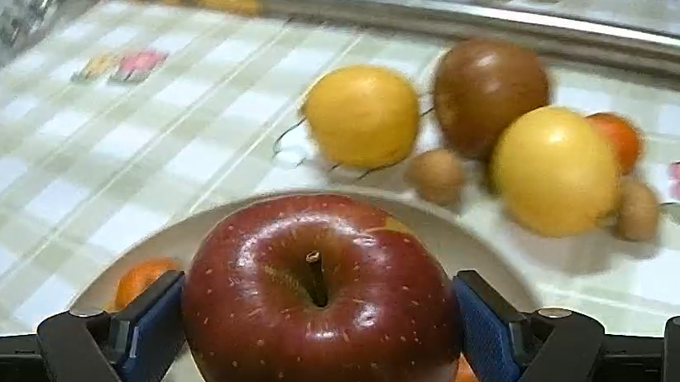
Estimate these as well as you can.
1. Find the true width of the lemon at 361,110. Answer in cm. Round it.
The lemon at 361,110: about 6 cm.
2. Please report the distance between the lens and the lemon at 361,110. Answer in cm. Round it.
Its depth is about 31 cm.
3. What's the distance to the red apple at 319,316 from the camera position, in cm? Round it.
Close to 11 cm.
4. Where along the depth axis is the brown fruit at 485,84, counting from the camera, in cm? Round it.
The camera is 30 cm from the brown fruit at 485,84.
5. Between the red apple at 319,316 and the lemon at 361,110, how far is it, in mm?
206 mm or so.
